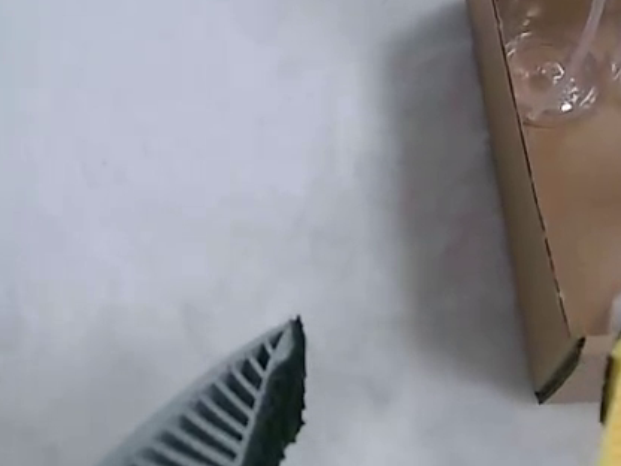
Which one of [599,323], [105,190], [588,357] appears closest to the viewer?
[588,357]

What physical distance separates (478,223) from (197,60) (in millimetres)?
118

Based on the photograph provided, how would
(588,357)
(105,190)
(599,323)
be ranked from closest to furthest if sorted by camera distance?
1. (588,357)
2. (599,323)
3. (105,190)

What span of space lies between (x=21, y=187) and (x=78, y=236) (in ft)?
0.10

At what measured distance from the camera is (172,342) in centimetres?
20.0

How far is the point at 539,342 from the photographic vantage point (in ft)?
0.54

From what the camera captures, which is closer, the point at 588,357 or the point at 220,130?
the point at 588,357

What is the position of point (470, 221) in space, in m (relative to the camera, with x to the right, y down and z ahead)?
(0.050, -0.003, 0.205)

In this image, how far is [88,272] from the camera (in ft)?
0.70

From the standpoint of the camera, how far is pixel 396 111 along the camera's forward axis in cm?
22.6

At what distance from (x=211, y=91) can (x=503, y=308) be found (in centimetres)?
12.5

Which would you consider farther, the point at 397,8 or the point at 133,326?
the point at 397,8

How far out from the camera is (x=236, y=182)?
0.22 m

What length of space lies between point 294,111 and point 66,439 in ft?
0.40

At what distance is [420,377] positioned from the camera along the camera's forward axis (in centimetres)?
18.7

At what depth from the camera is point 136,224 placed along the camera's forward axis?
21.9cm

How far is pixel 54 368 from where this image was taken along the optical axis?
202 millimetres

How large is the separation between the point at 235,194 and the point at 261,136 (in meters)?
0.02

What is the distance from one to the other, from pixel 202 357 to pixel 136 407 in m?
0.02

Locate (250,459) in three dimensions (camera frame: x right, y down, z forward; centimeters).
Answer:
(-0.8, 3.2, 9.7)

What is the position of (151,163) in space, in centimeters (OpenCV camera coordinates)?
(-5.3, -2.3, 22.9)

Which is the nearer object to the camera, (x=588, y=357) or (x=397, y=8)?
(x=588, y=357)

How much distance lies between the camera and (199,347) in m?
0.20
